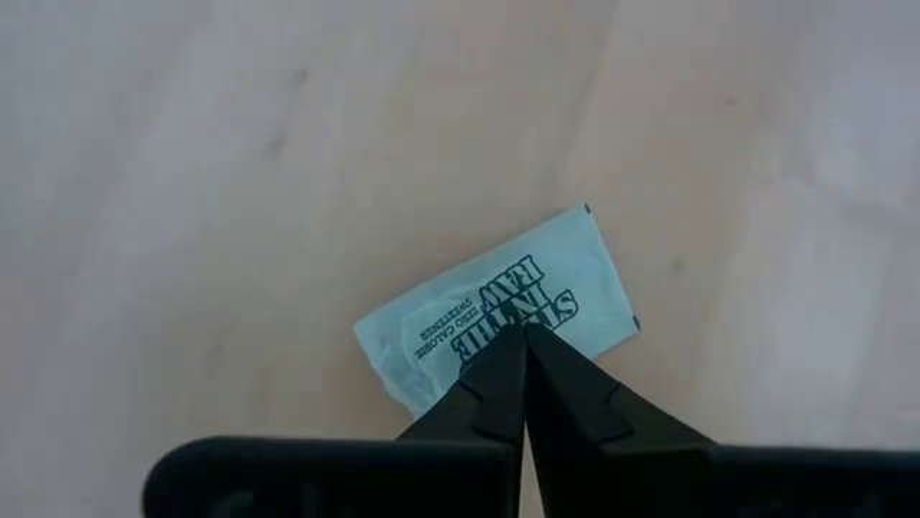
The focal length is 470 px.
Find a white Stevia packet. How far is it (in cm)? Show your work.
Pixel: (544, 281)
Opposite edges: (384, 382), (614, 267)
Size in the image = sqrt((614 - 384)**2 + (382 - 267)**2) = 257 px
True size ~ 6.2 cm
Depth = focal length * true size / size in the image = 470 * 6.2 / 257 = 11.3 cm
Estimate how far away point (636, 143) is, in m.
0.119
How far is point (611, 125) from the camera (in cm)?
11.8
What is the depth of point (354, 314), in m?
0.105
